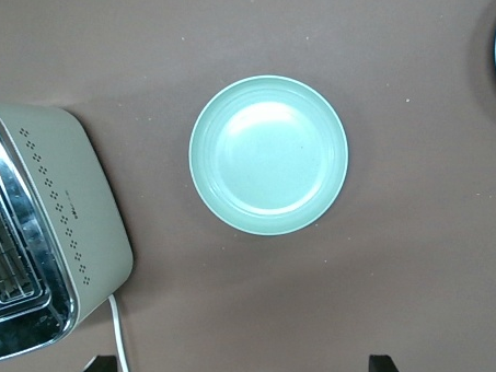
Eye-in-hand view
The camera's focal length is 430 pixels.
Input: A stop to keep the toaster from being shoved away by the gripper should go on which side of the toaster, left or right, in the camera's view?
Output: Left.
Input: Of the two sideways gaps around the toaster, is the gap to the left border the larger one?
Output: No.
